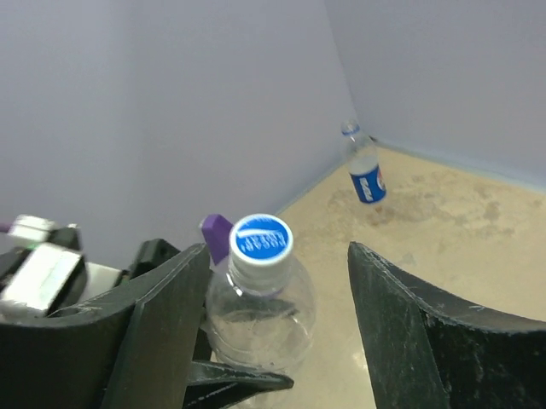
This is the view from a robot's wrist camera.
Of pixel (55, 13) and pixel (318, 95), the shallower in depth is pixel (55, 13).
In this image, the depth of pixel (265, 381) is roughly 219 mm.
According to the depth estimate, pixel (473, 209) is 630 mm from the camera.
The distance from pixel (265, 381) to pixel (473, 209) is 567 mm.
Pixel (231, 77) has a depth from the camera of 748 mm.
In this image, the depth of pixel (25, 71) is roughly 567 mm.
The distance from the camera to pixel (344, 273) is 647 mm.
